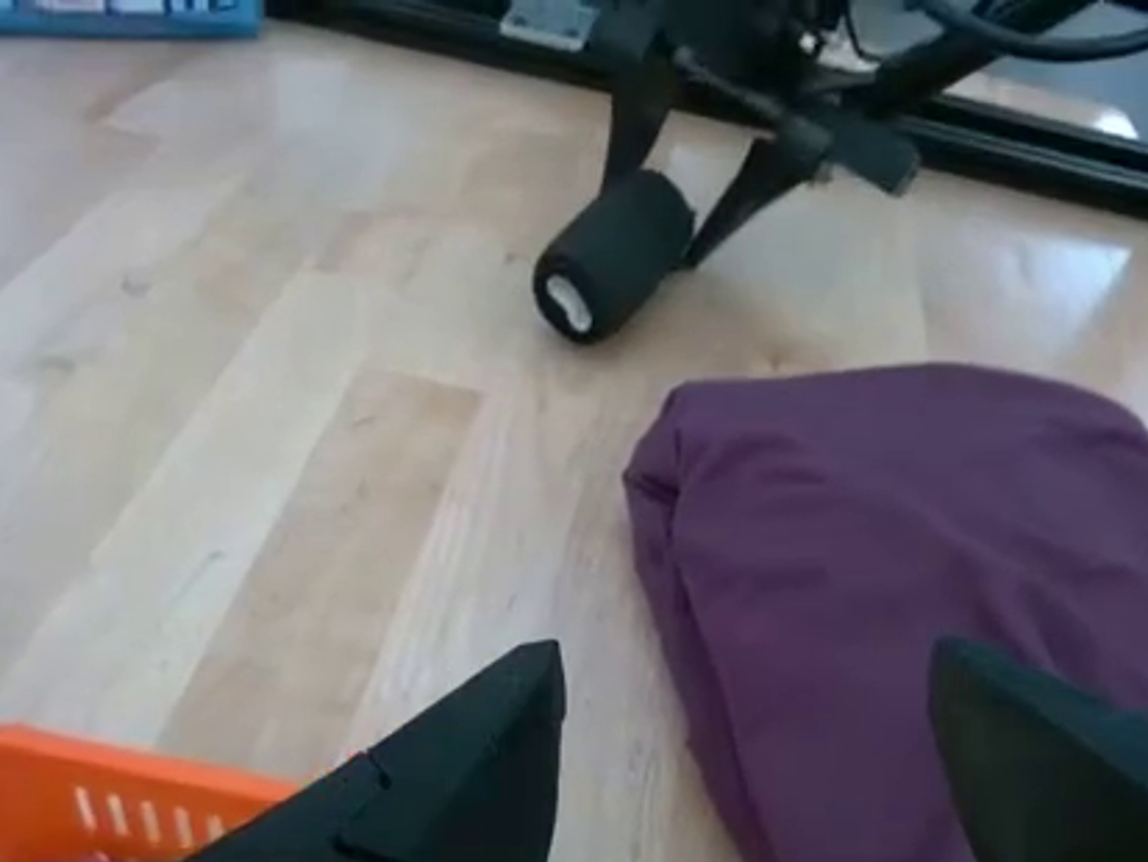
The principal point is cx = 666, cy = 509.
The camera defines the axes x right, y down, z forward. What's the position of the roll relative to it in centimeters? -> -2.1, -10.0, 35.9
